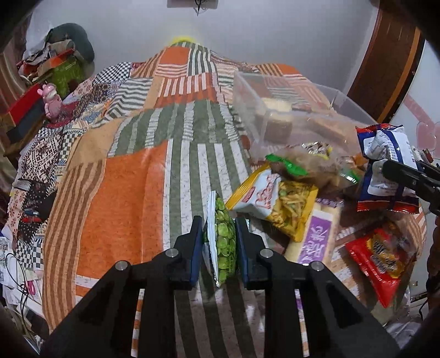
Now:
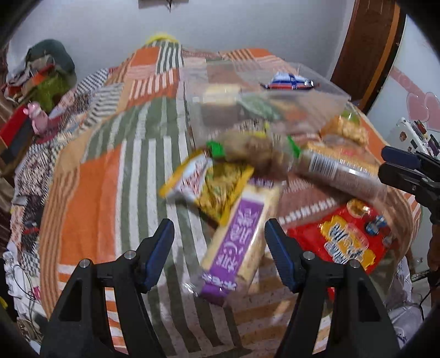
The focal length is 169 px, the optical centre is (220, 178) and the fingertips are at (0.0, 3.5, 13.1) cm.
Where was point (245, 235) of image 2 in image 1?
[319, 250]
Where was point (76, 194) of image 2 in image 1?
[101, 191]
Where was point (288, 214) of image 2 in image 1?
[340, 231]
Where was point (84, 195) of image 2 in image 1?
[113, 193]
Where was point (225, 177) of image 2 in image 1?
[297, 194]
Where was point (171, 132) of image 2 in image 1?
[221, 139]
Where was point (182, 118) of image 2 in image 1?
[231, 126]
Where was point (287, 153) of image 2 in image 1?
[346, 176]
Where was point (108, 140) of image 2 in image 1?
[146, 136]
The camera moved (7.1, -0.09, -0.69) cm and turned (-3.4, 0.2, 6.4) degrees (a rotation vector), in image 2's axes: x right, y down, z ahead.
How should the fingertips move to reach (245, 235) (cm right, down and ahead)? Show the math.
Same point in image 1: (319, 250)
Lens distortion: too large to triangulate
Depth ≈ 12.9 cm
Right of the camera ≈ 2.0 cm
Down from the camera ≈ 4.6 cm
Offset = (right, down, depth) − fingertips = (2.0, 4.6, 12.9) − (0.0, 3.5, 13.1) = (2.0, 1.1, -0.2) cm
Between the fingers? maybe
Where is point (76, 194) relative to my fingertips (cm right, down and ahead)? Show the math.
Same point in image 1: (101, 191)
Lens distortion: too large to triangulate
Depth ≈ 19.6 cm
Right of the camera ≈ -23.1 cm
Down from the camera ≈ 2.7 cm
Offset = (right, down, depth) − fingertips = (-23.1, 2.7, 19.6) − (0.0, 3.5, 13.1) = (-23.1, -0.8, 6.5) cm
Between the fingers? no
